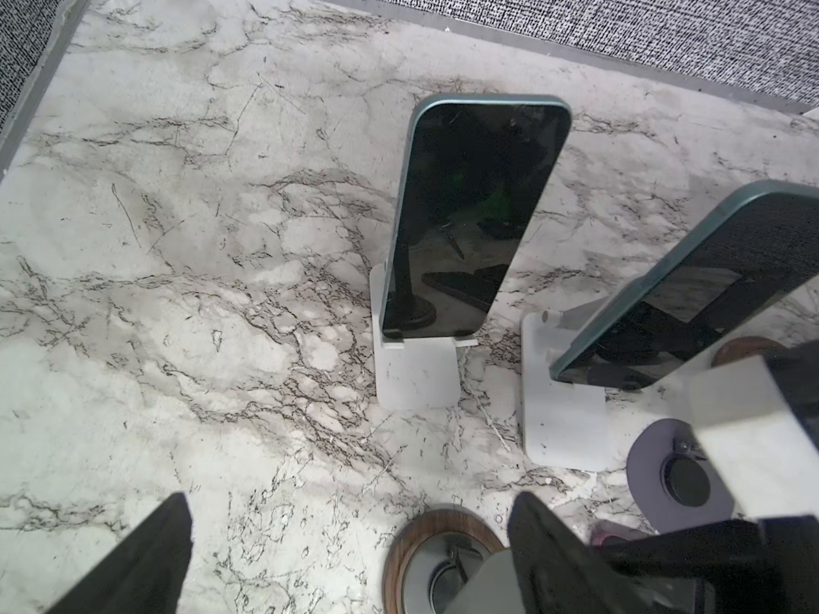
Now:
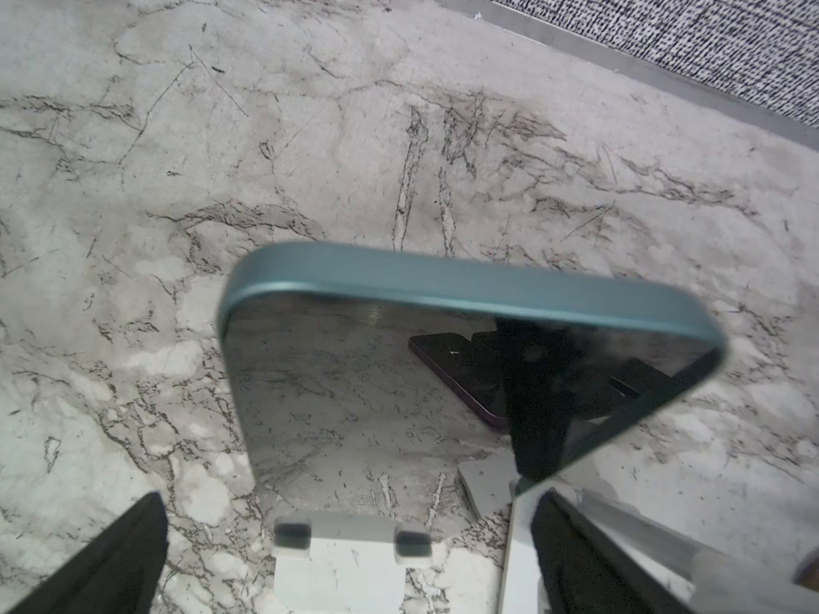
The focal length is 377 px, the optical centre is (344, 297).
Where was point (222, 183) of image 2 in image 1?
[296, 158]
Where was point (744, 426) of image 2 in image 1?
hidden
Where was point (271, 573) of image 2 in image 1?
[373, 395]
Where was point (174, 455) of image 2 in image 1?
[297, 331]
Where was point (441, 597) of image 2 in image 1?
[484, 396]
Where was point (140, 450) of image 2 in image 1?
[274, 331]
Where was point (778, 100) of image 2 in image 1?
[661, 60]
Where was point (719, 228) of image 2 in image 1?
[631, 147]
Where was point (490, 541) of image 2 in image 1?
[510, 359]
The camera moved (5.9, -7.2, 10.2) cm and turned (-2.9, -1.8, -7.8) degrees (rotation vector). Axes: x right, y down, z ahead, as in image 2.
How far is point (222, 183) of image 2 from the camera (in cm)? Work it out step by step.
In image 1: (296, 158)
Lens distortion: small, but non-square pixels can throw off triangulation
Depth by eye ≈ 23.0 cm
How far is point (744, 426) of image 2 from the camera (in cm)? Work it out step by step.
In image 1: hidden, so can't triangulate
Depth by eye ≈ 22.5 cm
